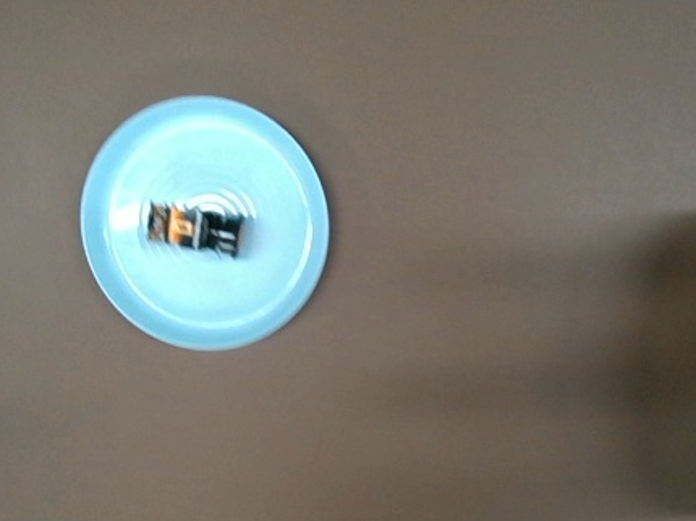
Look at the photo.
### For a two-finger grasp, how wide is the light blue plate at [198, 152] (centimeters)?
It measures about 18.5cm.

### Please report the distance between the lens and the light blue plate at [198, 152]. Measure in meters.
Estimated at 0.470m.

